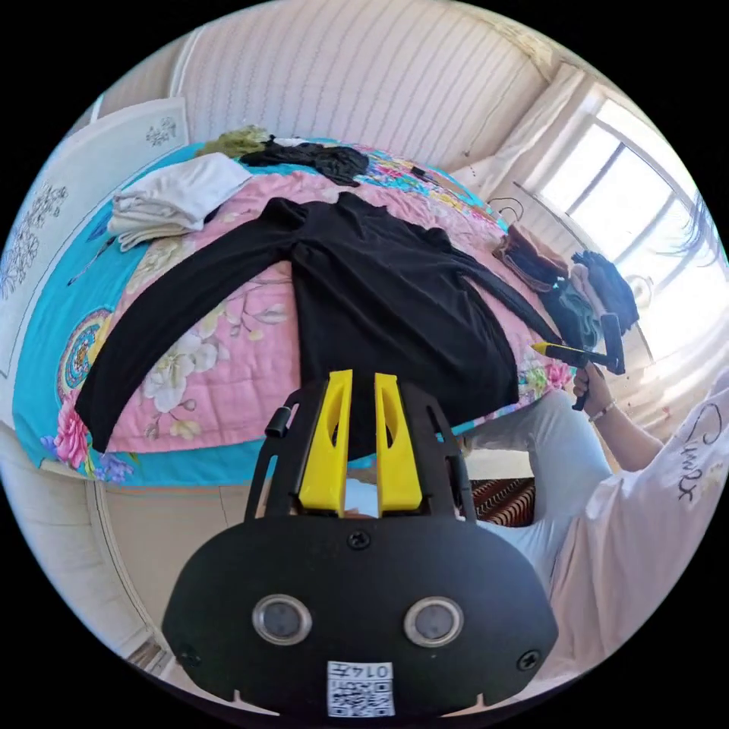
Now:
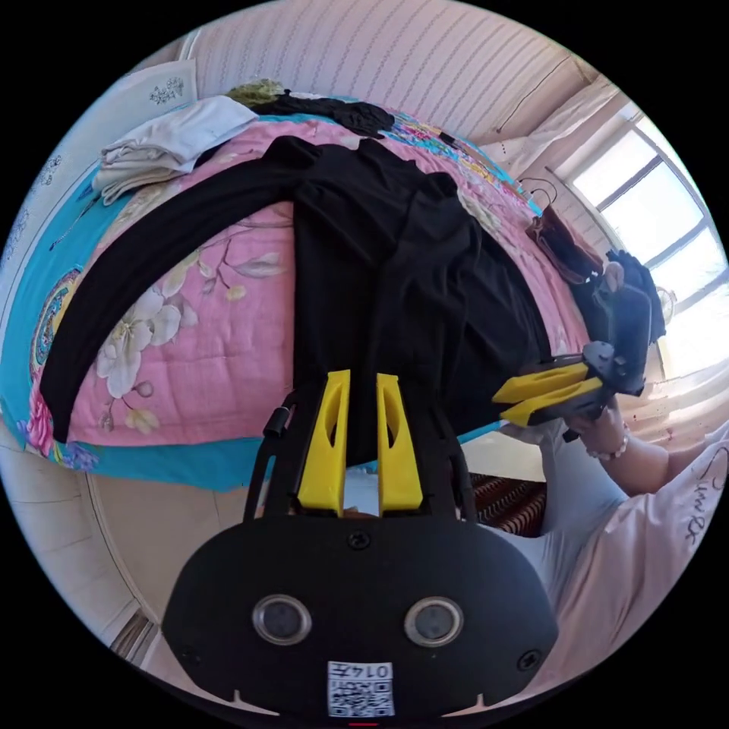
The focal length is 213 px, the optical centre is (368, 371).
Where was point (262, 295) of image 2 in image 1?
[275, 336]
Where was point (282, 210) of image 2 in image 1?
[283, 269]
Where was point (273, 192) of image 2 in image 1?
[273, 254]
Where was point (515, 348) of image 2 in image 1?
[478, 359]
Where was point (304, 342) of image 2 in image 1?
[307, 367]
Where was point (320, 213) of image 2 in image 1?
[312, 271]
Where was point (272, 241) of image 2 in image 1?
[278, 294]
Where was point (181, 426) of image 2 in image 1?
[219, 431]
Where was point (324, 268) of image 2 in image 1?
[318, 314]
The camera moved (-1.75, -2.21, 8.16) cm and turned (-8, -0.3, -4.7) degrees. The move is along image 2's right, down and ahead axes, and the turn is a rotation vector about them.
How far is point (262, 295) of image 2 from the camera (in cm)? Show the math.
Same point in image 1: (275, 336)
Lens distortion: too large to triangulate
Depth by eye ≈ 18.6 cm
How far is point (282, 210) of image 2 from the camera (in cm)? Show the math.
Same point in image 1: (283, 269)
Lens distortion: too large to triangulate
Depth by eye ≈ 21.6 cm
